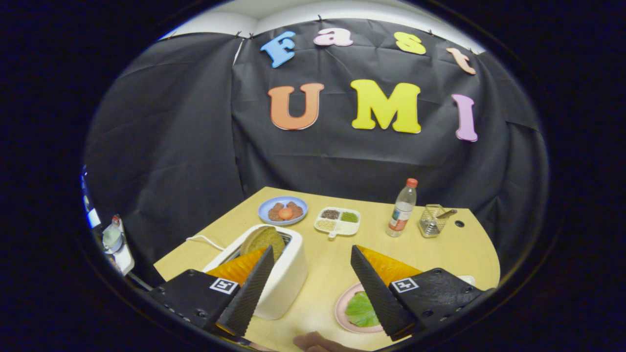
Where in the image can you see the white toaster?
(274, 274)

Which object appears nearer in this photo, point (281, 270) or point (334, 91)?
point (281, 270)

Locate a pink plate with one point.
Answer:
(342, 313)

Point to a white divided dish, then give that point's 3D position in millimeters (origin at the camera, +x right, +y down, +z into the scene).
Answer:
[338,221], at (75, 171, 538)

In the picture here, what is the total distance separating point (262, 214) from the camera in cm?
57.0

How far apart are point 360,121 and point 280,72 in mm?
596

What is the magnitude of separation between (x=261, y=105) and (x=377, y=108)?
0.653m

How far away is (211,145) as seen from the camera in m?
0.757

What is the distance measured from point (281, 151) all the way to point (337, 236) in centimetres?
60.4

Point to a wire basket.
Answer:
(432, 221)

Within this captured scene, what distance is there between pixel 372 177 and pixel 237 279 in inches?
30.31

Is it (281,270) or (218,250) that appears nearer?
(281,270)

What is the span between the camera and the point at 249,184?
992 millimetres

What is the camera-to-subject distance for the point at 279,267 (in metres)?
0.193

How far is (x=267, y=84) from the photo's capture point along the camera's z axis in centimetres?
75.7

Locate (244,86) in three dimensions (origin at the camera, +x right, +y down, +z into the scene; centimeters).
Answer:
(-45.6, -66.5, 73.8)

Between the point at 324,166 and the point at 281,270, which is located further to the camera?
the point at 324,166

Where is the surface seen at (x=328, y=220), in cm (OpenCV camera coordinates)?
(3.9, 16.9, 54.2)

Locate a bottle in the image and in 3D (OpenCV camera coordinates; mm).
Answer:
(402, 209), at (255, 104, 417)

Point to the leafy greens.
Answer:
[361,310]

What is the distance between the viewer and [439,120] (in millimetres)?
556

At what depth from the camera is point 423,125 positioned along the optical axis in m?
0.605

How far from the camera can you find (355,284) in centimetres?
27.2
